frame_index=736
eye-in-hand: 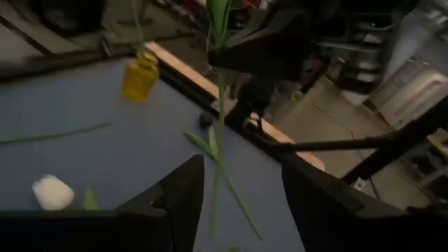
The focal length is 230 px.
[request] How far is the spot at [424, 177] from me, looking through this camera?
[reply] ~409.0 cm
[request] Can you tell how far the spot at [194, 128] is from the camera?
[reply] ~56.4 cm
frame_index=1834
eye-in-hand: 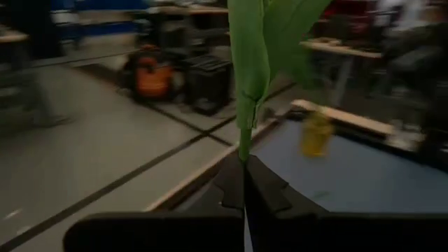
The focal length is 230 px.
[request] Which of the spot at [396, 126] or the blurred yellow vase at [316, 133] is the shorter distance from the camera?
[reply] the blurred yellow vase at [316, 133]
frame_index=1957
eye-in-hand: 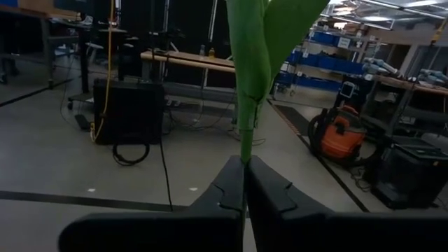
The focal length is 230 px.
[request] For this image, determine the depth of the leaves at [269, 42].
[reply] ~9.6 cm
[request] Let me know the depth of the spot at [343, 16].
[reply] ~507.7 cm
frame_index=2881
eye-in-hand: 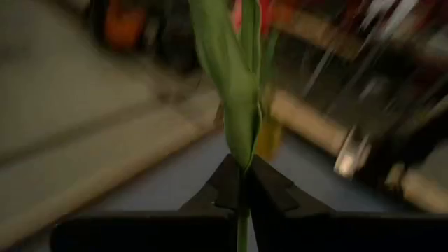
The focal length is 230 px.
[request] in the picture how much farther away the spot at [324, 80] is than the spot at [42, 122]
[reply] ~118.6 cm
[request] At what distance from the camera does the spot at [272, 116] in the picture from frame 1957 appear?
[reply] ~404.9 cm
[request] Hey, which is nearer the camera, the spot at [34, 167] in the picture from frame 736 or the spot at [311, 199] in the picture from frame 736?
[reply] the spot at [311, 199] in the picture from frame 736
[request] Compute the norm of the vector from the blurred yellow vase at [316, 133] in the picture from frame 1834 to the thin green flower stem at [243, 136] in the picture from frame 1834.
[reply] ~48.6 cm
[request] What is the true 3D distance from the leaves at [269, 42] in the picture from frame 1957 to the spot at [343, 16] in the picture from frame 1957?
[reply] ~616.6 cm
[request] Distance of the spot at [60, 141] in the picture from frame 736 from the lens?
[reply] ~35.8 cm
